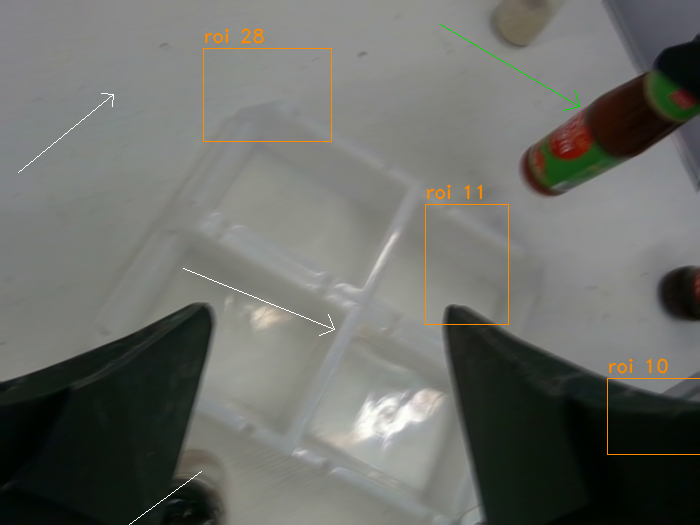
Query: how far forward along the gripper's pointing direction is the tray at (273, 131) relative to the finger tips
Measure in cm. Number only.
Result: 25.8
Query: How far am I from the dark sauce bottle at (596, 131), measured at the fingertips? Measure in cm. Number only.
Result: 28.0
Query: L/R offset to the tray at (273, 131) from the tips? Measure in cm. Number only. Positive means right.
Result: -5.8
